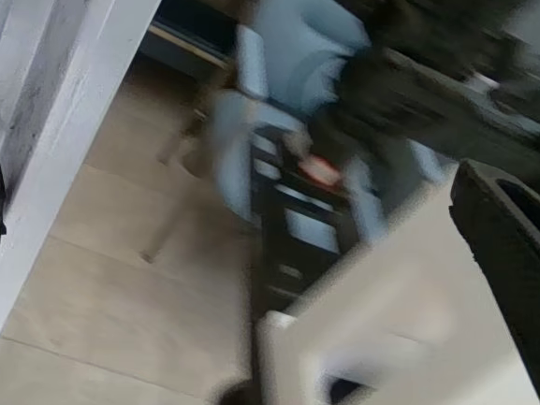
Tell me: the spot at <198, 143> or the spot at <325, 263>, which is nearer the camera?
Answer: spot at <325, 263>
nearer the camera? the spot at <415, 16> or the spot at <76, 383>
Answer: spot at <415, 16>
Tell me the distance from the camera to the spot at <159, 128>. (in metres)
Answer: 2.17
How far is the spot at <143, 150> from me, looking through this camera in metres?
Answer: 2.03
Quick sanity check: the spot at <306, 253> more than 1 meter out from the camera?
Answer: No
